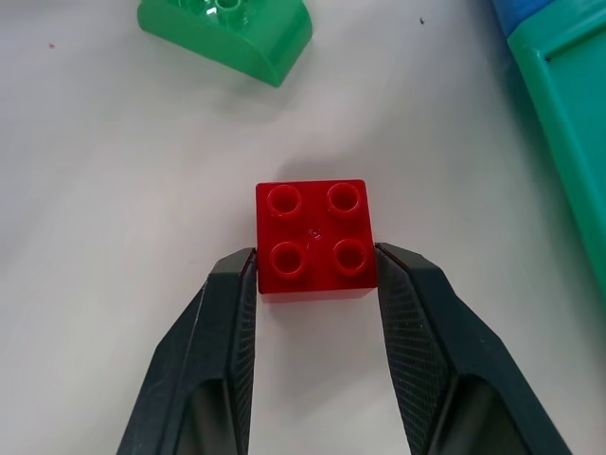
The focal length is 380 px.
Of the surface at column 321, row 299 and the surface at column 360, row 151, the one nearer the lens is the surface at column 321, row 299.
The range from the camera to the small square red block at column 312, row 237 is 3.8 inches.
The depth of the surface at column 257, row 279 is 3.7 inches.
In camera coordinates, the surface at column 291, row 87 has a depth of 5.6 inches.
